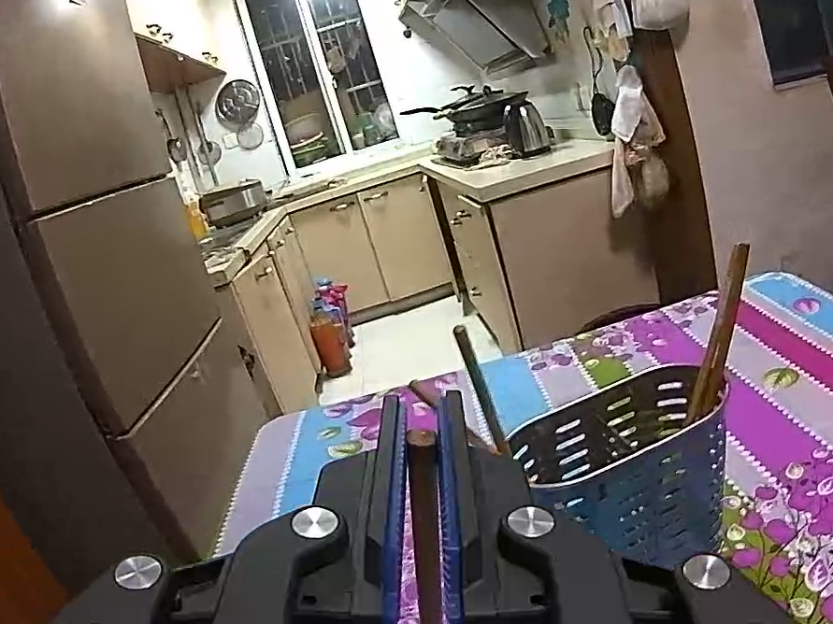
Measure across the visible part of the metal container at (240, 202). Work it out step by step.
Real size: about 36.9 cm
Edges: (203, 211), (268, 195)
Size in pixels = sqrt((268 - 203)^2 + (211 - 195)^2) = 67 px
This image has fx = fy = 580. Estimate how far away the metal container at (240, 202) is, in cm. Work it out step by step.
Depth = focal length * real size / size in pixels = 580 * 36.9 / 67 = 319.4 cm
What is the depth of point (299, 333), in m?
2.510
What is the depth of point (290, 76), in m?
3.514
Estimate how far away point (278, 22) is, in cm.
342.0
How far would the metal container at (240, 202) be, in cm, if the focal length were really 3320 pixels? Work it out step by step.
Depth = focal length * real size / size in pixels = 3320 * 36.9 / 67 = 1828.5 cm
